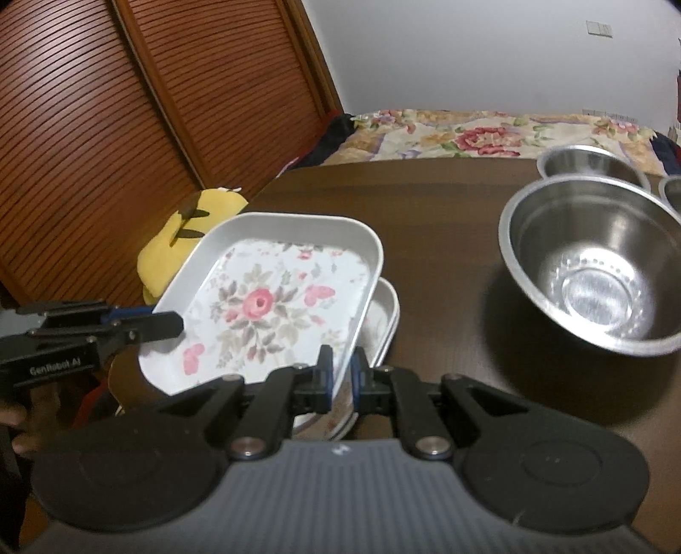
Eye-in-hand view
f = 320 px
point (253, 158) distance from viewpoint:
104.7 cm.
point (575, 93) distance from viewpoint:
129.6 cm.
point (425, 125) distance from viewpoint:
122.9 cm.
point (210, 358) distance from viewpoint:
17.6 cm.
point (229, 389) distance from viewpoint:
8.5 cm.
